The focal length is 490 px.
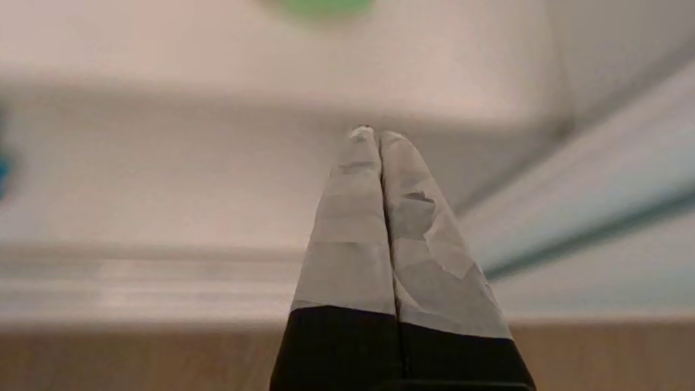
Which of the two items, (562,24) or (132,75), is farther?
(562,24)

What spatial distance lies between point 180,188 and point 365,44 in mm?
467

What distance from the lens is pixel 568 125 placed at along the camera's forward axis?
0.41 meters

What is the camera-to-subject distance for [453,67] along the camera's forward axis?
42.1cm

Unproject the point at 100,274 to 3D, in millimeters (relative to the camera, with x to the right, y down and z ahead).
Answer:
(-348, 110, 685)

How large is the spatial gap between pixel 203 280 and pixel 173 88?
439mm

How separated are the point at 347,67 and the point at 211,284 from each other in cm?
45.3

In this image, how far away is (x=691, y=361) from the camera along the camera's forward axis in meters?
0.99

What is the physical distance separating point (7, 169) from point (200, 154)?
277mm

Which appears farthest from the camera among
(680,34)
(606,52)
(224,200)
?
(224,200)

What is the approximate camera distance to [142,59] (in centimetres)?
34.1

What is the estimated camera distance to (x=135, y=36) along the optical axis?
1.139ft

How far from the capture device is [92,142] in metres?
0.75

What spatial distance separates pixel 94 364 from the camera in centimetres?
70.6

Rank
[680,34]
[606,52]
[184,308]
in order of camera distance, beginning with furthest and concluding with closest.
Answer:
1. [184,308]
2. [606,52]
3. [680,34]

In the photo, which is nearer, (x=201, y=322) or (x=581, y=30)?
(x=581, y=30)

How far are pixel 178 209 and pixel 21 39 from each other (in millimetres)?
447

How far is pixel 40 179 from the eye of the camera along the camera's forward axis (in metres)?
0.71

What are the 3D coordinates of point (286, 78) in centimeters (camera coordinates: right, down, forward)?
(-4.6, -8.9, 36.8)

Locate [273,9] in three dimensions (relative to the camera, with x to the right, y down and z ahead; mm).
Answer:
(-60, -151, 391)

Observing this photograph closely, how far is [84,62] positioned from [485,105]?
310 millimetres

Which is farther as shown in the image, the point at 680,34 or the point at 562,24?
the point at 562,24

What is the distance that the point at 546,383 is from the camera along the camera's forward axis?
0.88 metres
